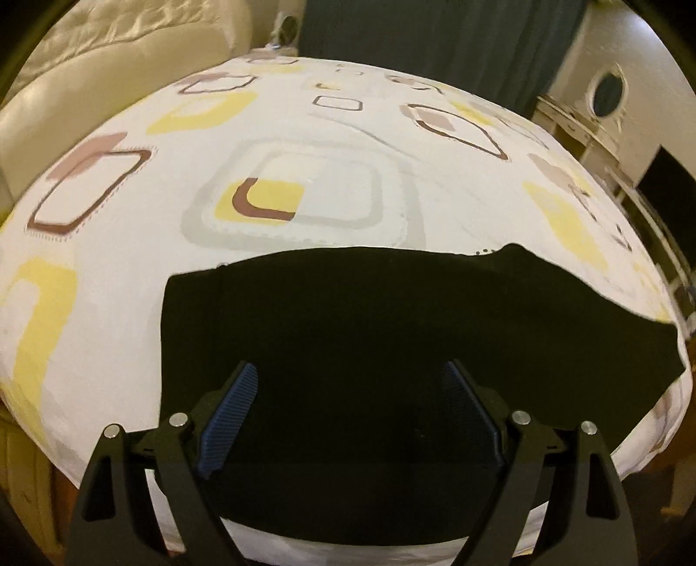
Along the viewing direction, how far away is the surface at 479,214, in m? The surface at 479,214 sits about 0.29 m away.
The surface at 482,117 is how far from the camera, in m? Estimated at 0.68 m.
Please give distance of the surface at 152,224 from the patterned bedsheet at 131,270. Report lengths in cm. I get 6 cm.
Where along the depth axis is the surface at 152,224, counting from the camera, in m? Depth: 0.21 m.
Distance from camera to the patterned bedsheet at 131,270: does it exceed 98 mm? yes
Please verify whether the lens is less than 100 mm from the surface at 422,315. no
